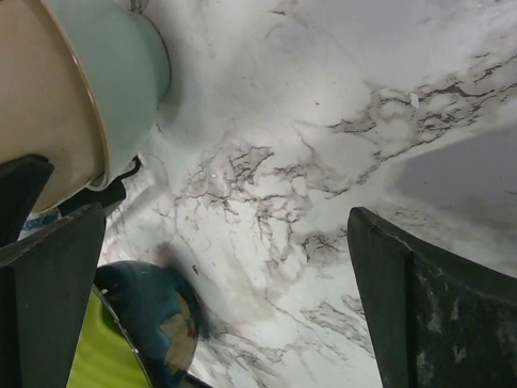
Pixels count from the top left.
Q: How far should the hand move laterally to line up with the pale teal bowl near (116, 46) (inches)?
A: left 2.1
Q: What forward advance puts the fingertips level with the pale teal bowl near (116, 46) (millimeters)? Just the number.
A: 88
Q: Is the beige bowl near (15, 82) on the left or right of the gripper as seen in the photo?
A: left
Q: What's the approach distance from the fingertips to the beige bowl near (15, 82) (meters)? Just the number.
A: 0.051
